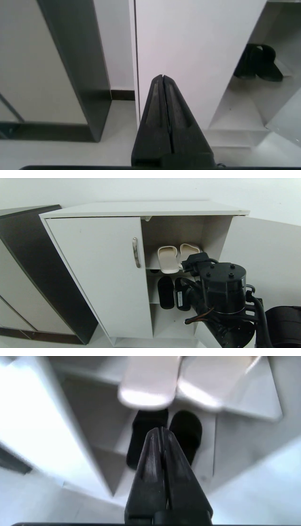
Query: How far back from the lens is the point at (40, 518) in centimeters?
Result: 62.9
Query: Less than 100 cm from the camera: is that where the point at (55, 484) is? True or false?
Result: true
Query: Tell me the distance from the viewpoint to the point at (57, 485). I need it in centimeters.
Result: 69.8
Query: What is the distance between the camera and the point at (75, 518) in centimeters?
Result: 62.9
Query: For the log: distance between the point at (57, 485) and the point at (55, 484) in centimeters?
Result: 1.5
Query: I'd like to know the distance between the point at (75, 518) and the point at (40, 518). I need it in centimeters.
Result: 14.3
